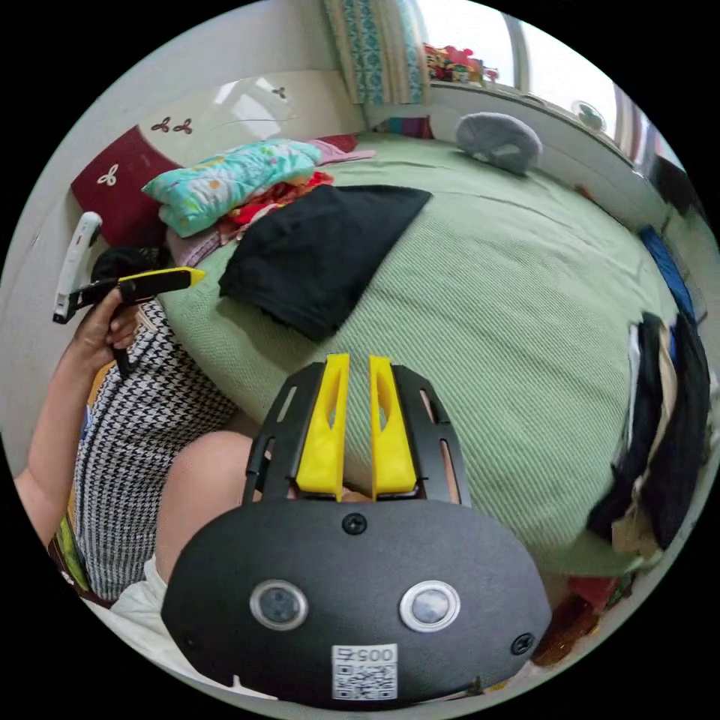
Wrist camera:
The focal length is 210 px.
The image puts the spot at (401, 286) at a depth of 273 millimeters.
As far as I can tell, the spot at (285, 472) is 61 millimeters from the camera.
The distance from the camera to the spot at (265, 359) comes out to 273 millimeters.
distance from the spot at (315, 352) to the spot at (285, 472) is roughly 207 millimeters
Of the spot at (233, 260) and the spot at (315, 352), the camera is closer to the spot at (315, 352).
The camera sees the spot at (442, 366) at a depth of 225 millimeters.
The distance from the camera to the spot at (323, 228) comes out to 302 millimeters.
